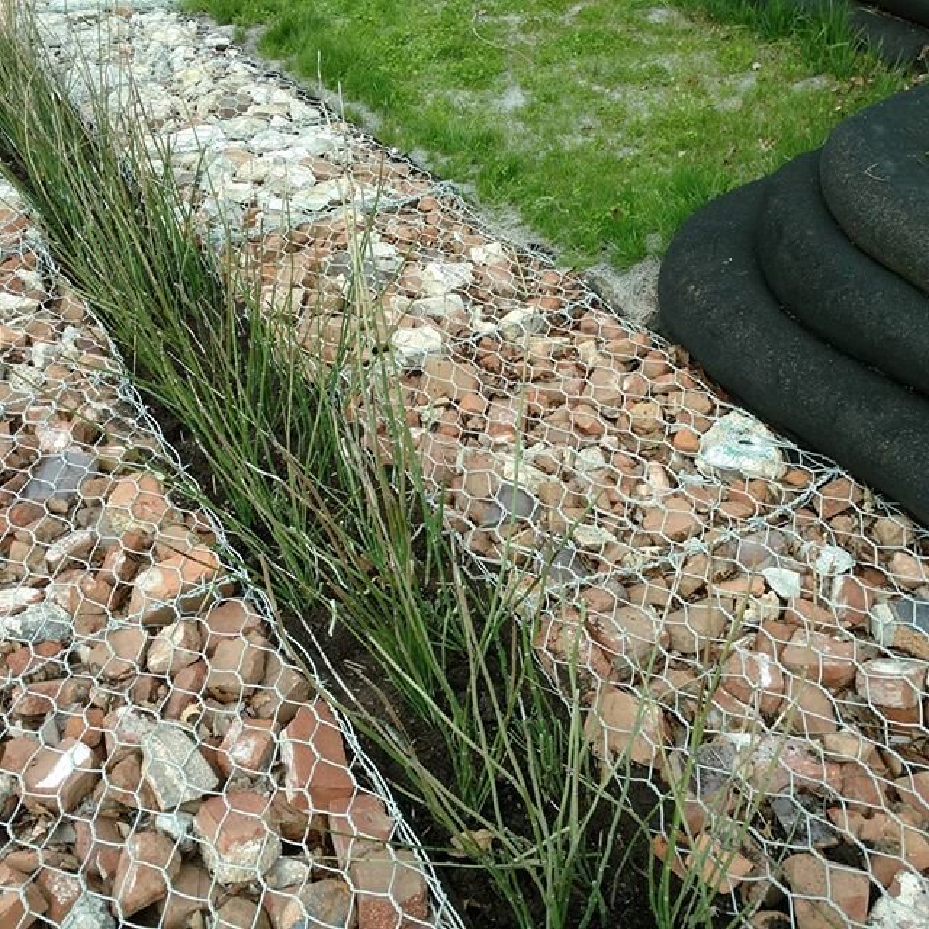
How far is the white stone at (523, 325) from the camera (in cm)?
210.4
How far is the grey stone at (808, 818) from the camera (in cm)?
122.5
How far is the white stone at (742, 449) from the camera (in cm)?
177.5
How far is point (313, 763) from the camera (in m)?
1.287
